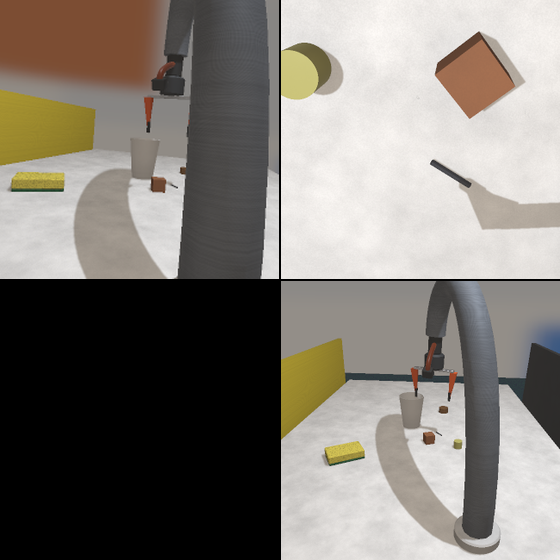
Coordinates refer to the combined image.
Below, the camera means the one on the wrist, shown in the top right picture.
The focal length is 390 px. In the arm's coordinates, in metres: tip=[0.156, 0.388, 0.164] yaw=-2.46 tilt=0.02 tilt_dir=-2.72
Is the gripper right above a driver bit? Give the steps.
Driver bit: pixel (450, 173)
Going straight down, the gripper lands at: (483, 136)
Gap right in the image ≈ -0.022 m
Gap up in the image ≈ -0.023 m
Image right, in the arm's axes = (cos(yaw), sin(yaw)) = (cos(-2.46), sin(-2.46)) = (-0.777, -0.630)
Image up, in the arm's axes = (-sin(yaw), cos(yaw)) = (0.630, -0.777)
Move = gap right * image right + gap up * image up = -0.022 * (-0.777, -0.630) + (-0.023) * (0.630, -0.777) = (0.003, 0.032) m
New position = tip + move = (0.156, 0.388) + (0.003, 0.032) = (0.159, 0.420) m
Length of the move = sqrt(0.003^2 + 0.032^2) = 0.032 m
Lined up (within 0.02 m)? 0.032 >= 0.02, so no
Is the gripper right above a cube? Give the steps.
Cube: pixel (474, 75)
Going straight down, the gripper lands at: (483, 136)
Gap right in the image ≈ -0.006 m
Gap up in the image ≈ 0.047 m
Image right, in the arm's axes = (cos(yaw), sin(yaw)) = (cos(-2.46), sin(-2.46)) = (-0.777, -0.630)
Image up, in the arm's axes = (-sin(yaw), cos(yaw)) = (0.630, -0.777)
Move = gap right * image right + gap up * image up = -0.006 * (-0.777, -0.630) + 0.047 * (0.630, -0.777) = (0.034, -0.033) m
New position = tip + move = (0.156, 0.388) + (0.034, -0.033) = (0.190, 0.355) m
Length of the move = sqrt(0.034^2 + (-0.033)^2) = 0.047 m
Lined up (within 0.02 m)? 0.047 >= 0.02, so no
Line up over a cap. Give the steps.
Cap: pixel (298, 71)
Going straight down, the gripper lands at: (483, 136)
Gap right in the image ≈ -0.097 m
Gap up in the image ≈ 0.052 m
Image right, in the arm's axes = (cos(yaw), sin(yaw)) = (cos(-2.46), sin(-2.46)) = (-0.777, -0.630)
Image up, in the arm's axes = (-sin(yaw), cos(yaw)) = (0.630, -0.777)
Move = gap right * image right + gap up * image up = -0.097 * (-0.777, -0.630) + 0.052 * (0.630, -0.777) = (0.108, 0.021) m
New position = tip + move = (0.156, 0.388) + (0.108, 0.021) = (0.264, 0.409) m
Length of the move = sqrt(0.108^2 + 0.021^2) = 0.110 m
Lined up before the move (within 0.02 m)? 0.110 >= 0.02, so no
